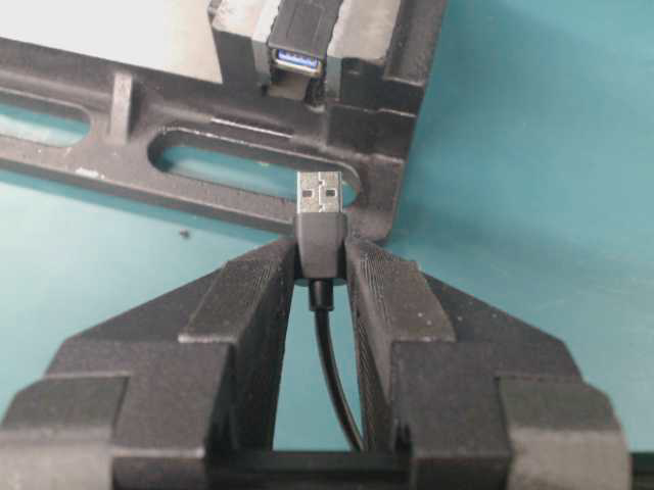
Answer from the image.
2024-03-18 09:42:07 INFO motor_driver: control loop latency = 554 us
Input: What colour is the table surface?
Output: The table surface is teal.
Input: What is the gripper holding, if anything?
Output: The gripper is holding a USB plug with a cable attached.
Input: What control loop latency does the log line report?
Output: The log line reports a control loop latency of 554 us.
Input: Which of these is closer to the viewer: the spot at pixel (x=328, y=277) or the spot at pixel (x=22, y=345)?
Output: spot at pixel (x=328, y=277)
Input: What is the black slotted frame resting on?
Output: The black slotted frame is resting on the table surface.
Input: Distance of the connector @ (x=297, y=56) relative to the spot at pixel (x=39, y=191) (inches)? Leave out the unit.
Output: 4.5
